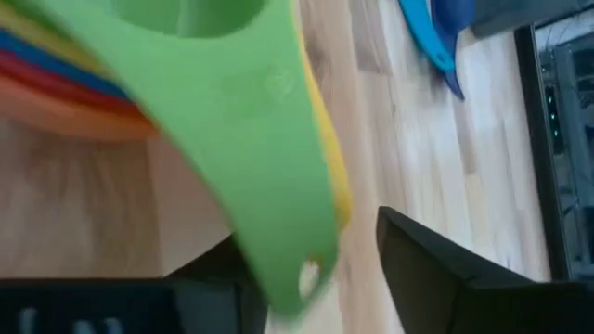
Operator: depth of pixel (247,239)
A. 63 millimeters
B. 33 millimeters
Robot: A
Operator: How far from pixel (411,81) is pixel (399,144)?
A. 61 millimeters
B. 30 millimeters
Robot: A
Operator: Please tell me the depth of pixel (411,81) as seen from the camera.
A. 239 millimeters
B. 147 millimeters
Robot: A
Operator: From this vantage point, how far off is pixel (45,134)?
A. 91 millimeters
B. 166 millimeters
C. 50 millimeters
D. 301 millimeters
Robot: A
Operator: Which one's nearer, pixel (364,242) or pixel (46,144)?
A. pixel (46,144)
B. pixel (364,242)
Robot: A
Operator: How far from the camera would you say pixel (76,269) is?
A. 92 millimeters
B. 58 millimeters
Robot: A
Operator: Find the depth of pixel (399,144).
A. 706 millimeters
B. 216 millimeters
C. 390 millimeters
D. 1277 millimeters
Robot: B
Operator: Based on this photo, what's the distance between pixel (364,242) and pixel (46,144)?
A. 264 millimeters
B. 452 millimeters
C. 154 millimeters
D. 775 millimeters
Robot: C
